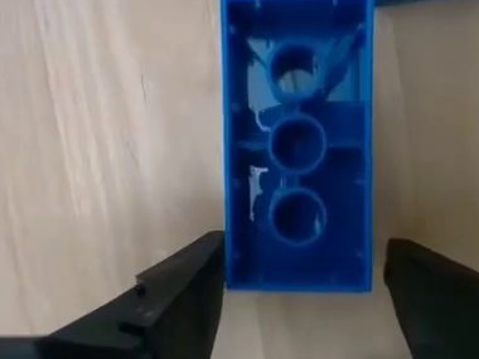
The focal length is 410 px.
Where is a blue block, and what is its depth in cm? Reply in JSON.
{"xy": [295, 30], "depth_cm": 9.9}
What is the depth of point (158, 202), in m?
0.11
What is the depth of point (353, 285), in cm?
9.1
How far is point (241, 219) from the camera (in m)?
0.10
